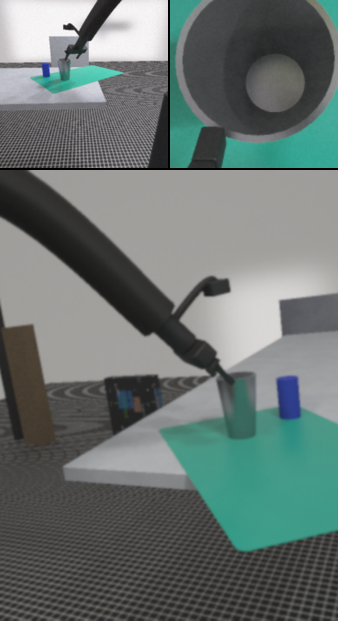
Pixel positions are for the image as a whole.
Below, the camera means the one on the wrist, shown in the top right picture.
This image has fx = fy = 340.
(1) Find out if the cup @ (258,59) is farther than 10 centimetres from the camera
Solution: Yes.
(2) What is the distance between the camera and point (273,150)?
Solution: 24.6 centimetres.
(3) Looking at this photo, what's the depth of point (253,10)?
Solution: 17.2 centimetres.
(4) Do you think point (230,39) or point (207,97) is closer to the camera?
Solution: Point (207,97).
(5) Given 8.6 centimetres, is point (303,47) nearer the camera than that?
Solution: No.
(6) how far away is point (272,51) from the camera in this shot
Solution: 24.3 centimetres.
(7) Not the pixel distance, the real one: how far is the cup @ (258,59) from point (303,47)?
Solution: 5.6 centimetres.
